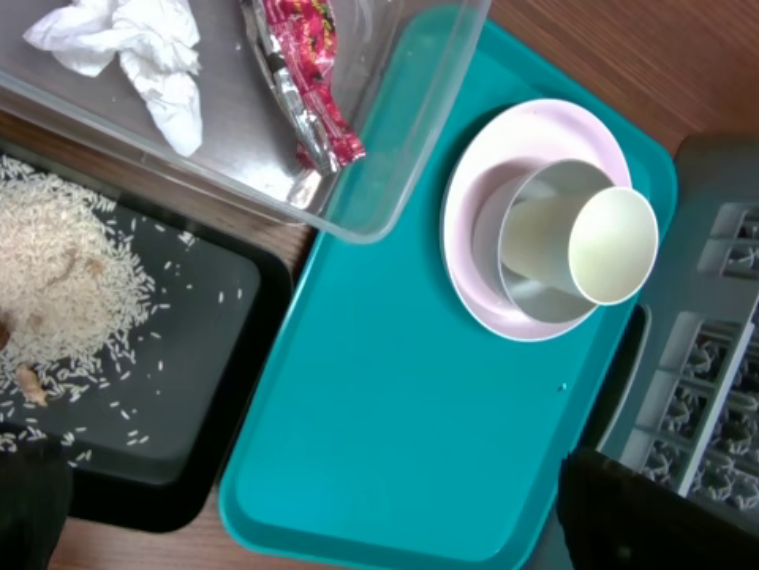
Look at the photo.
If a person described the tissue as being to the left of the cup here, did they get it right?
Yes

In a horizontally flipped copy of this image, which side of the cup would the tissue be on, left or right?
Right

